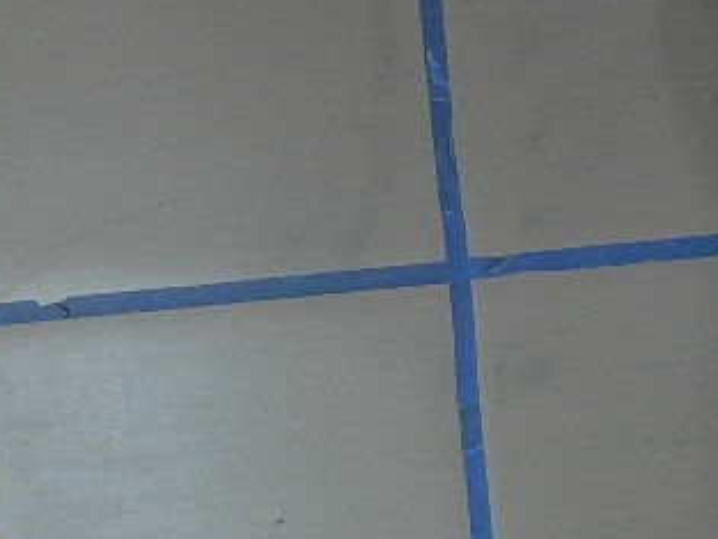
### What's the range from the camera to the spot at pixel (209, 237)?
about 48.6 centimetres

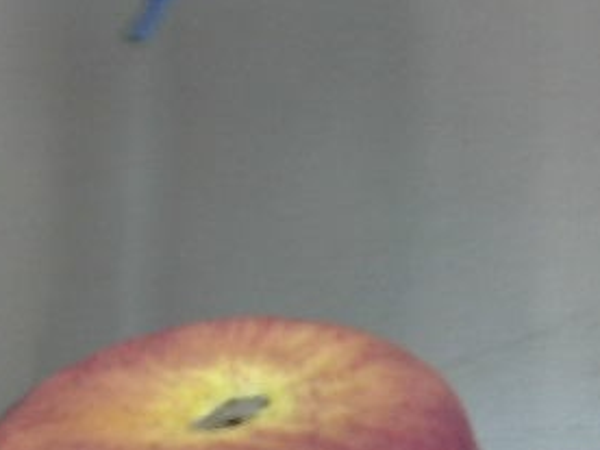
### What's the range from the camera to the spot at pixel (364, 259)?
about 23.3 centimetres

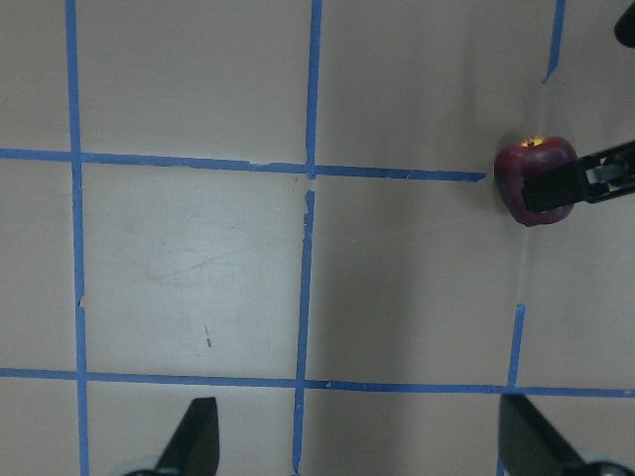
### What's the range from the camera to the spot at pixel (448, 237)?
about 49.2 centimetres

